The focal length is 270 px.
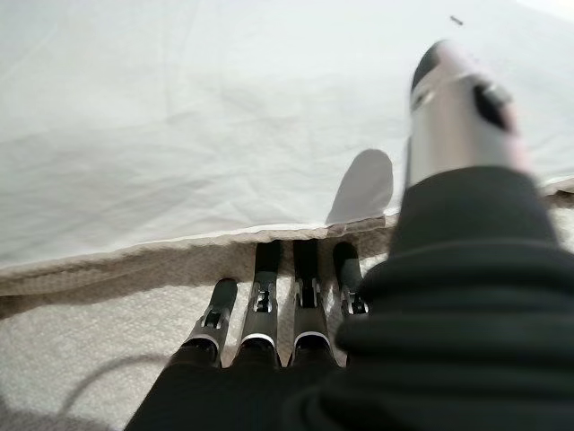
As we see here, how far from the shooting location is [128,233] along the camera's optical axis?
4.38 inches

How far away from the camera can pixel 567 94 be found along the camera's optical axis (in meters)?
0.125

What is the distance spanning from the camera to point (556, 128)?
4.93 inches

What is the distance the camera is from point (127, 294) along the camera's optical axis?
12.9 centimetres

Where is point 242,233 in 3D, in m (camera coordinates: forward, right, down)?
(0.113, -0.016, 0.005)

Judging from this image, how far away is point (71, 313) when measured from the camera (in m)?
0.127

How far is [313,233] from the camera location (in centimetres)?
11.2

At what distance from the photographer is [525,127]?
0.123m

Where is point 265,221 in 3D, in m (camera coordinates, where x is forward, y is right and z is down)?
(0.112, -0.007, 0.001)

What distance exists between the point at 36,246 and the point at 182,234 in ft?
0.190

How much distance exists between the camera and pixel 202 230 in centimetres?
11.3

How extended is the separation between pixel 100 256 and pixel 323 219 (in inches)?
3.67

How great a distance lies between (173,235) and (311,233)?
0.057 m

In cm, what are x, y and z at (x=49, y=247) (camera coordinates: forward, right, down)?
(11.1, -9.3, 1.1)

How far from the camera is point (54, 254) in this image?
113 mm
